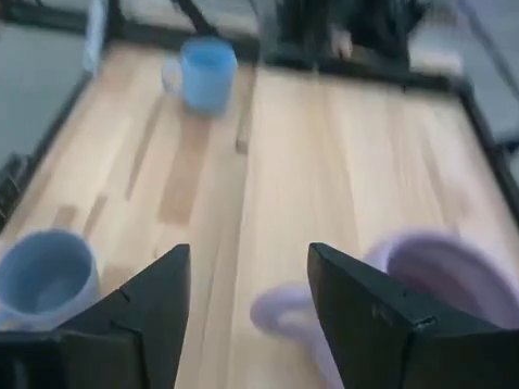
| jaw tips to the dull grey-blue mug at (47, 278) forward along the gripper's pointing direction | 9.5 in |
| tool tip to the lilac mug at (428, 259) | 6.0 in |
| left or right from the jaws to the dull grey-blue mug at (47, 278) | Left |
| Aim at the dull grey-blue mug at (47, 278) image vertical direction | Down |
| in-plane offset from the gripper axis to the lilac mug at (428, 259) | 4.5 in right, 2.1 in down |
